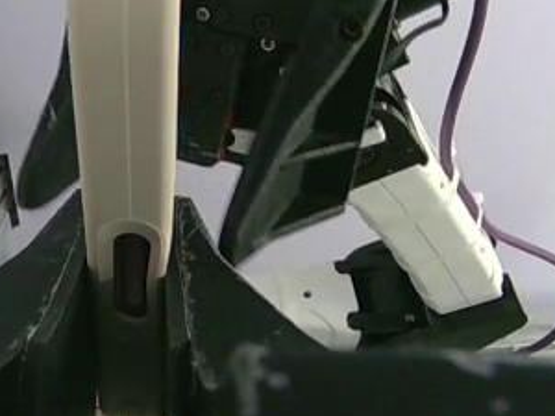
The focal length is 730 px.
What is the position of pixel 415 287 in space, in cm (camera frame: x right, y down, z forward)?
(9.1, 5.2, 52.4)

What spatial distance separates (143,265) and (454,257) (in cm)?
41.3

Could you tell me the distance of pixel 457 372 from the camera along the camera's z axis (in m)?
0.036

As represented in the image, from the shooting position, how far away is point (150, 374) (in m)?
0.112

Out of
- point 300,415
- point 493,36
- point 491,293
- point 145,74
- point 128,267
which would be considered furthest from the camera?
point 493,36

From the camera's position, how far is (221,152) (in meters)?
0.244

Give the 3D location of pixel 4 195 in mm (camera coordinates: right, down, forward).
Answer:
(-316, -13, 814)

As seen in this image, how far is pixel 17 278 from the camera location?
3.69 inches

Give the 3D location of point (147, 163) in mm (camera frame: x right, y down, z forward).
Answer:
(-16, -5, 88)

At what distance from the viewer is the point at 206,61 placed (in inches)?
9.21

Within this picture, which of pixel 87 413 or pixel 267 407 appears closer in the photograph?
pixel 267 407

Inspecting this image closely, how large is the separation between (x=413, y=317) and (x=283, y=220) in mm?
318

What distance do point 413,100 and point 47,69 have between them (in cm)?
42.3

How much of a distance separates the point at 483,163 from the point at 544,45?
5.98 inches

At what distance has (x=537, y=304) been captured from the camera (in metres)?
1.001

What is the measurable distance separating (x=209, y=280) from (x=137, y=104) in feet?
0.093

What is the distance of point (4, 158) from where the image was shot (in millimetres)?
811

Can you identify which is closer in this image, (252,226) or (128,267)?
(128,267)

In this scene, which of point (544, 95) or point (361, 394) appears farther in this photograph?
point (544, 95)

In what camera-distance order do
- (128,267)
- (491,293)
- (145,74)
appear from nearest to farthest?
1. (145,74)
2. (128,267)
3. (491,293)

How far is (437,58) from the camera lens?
0.852 m

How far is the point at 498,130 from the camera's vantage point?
0.899 meters

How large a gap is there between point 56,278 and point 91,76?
30 mm
